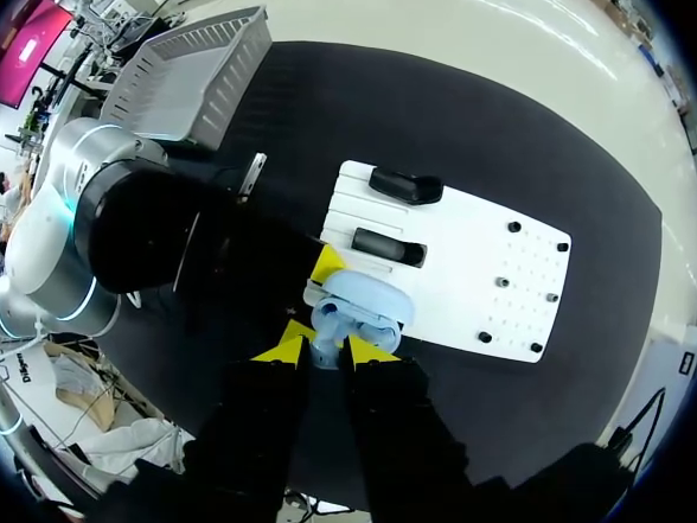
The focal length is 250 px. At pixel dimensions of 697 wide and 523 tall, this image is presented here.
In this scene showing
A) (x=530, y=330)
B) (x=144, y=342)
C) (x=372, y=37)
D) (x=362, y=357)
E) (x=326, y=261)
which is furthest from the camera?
(x=144, y=342)

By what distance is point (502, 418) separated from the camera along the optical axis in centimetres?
23.4

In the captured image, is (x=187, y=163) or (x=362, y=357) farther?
(x=187, y=163)

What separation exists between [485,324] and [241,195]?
0.838ft

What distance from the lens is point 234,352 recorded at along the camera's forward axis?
0.894 ft

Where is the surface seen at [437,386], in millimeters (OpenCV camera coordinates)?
(102, 141, 246)

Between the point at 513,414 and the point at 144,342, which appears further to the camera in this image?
the point at 144,342

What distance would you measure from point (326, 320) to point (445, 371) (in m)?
0.19

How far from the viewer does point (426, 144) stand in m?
0.25

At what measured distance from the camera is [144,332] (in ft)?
0.97

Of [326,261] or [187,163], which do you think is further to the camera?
[187,163]

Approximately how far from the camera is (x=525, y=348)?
0.23 m

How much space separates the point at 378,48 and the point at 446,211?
0.25m

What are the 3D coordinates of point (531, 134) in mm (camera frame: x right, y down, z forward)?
(242, -159, 230)

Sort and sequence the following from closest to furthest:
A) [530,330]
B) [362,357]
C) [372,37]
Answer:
[362,357], [530,330], [372,37]

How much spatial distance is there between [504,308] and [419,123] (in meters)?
0.23

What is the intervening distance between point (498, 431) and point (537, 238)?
253 mm

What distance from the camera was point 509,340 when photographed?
0.23 metres

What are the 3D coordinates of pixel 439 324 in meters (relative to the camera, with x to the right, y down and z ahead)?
(0.093, 0.065, 0.241)

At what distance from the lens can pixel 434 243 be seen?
0.789ft

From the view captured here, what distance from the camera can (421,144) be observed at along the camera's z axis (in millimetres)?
248

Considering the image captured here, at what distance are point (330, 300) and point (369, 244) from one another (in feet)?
0.36

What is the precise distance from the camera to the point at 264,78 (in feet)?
0.89
